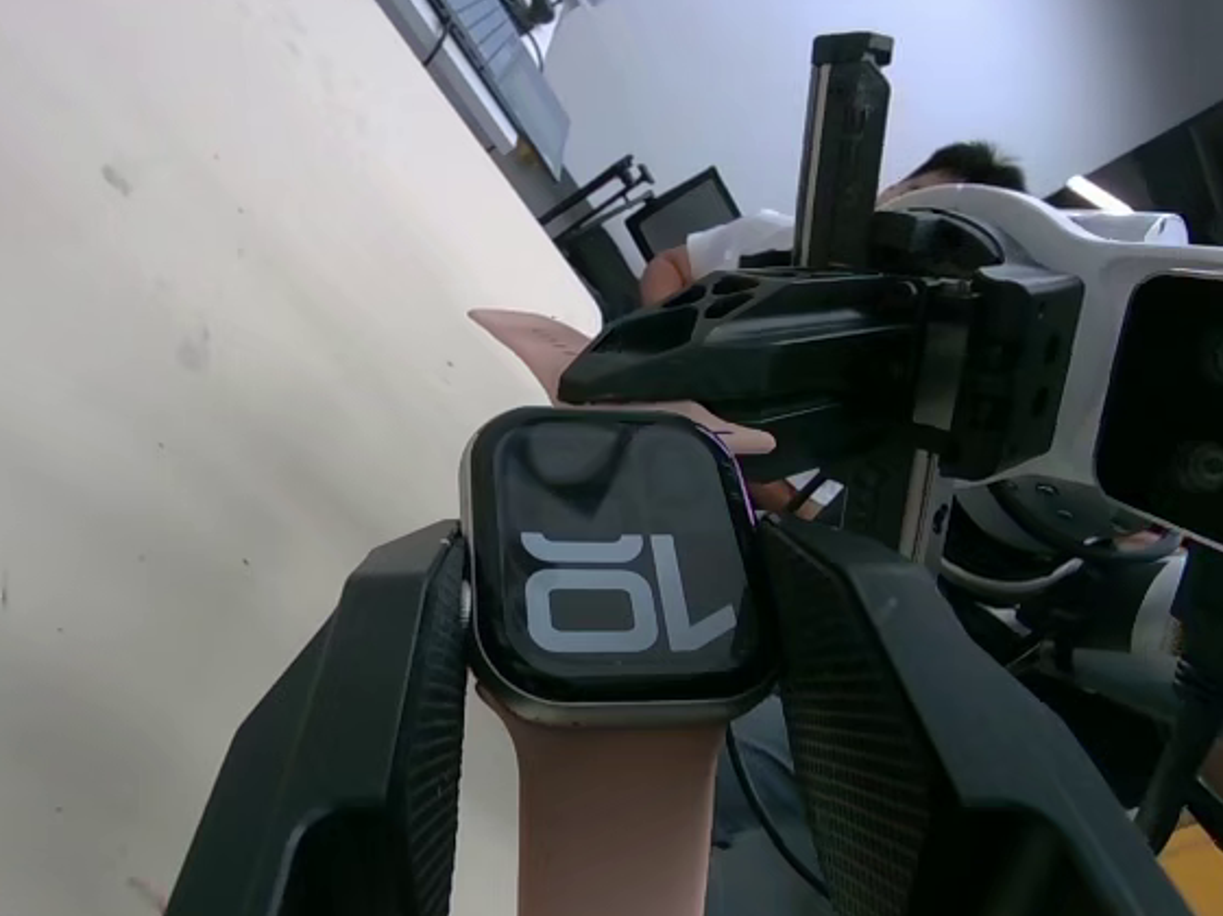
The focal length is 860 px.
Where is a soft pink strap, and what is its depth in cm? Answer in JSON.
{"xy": [618, 801], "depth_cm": 9.1}
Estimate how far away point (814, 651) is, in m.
0.084
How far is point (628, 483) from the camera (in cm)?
10.4
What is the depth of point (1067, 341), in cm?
14.5
